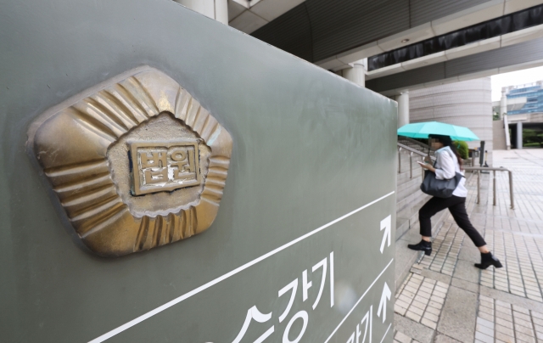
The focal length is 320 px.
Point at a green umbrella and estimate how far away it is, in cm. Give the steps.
Pixel: (437, 130)
Opposite edges: (399, 128), (478, 137)
Size in the image = sqrt((478 - 399)**2 + (137 - 128)**2) = 80 px
Physical size ~ 110.1 cm
Depth = focal length * physical size / size in the image = 320 * 110.1 / 80 = 440.4 cm
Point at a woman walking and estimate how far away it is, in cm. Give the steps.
Pixel: (451, 203)
Opposite edges: (433, 135), (475, 266)
Size in the image = sqrt((475 - 433)**2 + (266 - 135)**2) = 138 px
Physical size ~ 134.0 cm
Depth = focal length * physical size / size in the image = 320 * 134.0 / 138 = 310.7 cm
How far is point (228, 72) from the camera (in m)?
1.09
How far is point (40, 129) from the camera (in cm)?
89.8
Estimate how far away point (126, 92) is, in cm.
95.3
